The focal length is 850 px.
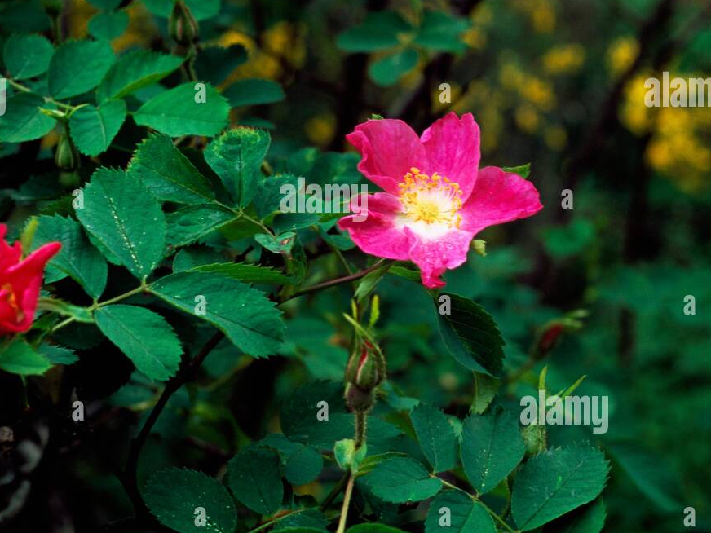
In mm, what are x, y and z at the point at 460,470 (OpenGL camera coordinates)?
(132, -257, -1087)

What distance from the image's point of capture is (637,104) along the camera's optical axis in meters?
3.82

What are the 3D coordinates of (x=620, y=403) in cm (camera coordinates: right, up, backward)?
(61, -31, -198)

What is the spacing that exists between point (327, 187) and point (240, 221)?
0.18 meters

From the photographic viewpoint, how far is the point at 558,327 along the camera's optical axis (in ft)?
4.65

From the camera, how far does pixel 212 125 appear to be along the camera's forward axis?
916 millimetres

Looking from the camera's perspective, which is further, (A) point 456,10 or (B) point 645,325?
(B) point 645,325

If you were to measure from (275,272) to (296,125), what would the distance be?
133 inches

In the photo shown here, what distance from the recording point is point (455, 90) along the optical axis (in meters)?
2.40

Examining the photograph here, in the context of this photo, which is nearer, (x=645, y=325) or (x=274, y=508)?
(x=274, y=508)

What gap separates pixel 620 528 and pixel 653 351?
127 cm

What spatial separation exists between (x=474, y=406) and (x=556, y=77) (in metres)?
4.89

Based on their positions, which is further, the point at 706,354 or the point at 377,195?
the point at 706,354

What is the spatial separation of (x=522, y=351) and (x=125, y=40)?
1867 mm

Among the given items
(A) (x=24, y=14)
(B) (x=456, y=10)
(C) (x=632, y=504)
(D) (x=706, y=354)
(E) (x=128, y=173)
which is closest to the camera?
(E) (x=128, y=173)

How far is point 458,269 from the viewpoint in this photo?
1.32 metres

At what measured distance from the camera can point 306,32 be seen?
2.69 m

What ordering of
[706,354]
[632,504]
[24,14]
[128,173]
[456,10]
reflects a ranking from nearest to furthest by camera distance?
1. [128,173]
2. [24,14]
3. [456,10]
4. [632,504]
5. [706,354]

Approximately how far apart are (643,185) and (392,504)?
250cm

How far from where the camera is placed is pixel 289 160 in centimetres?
105

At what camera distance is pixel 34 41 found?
1.02 m

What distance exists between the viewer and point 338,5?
2.65m

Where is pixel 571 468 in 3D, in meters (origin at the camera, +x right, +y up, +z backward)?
(0.21, -0.20, -0.86)
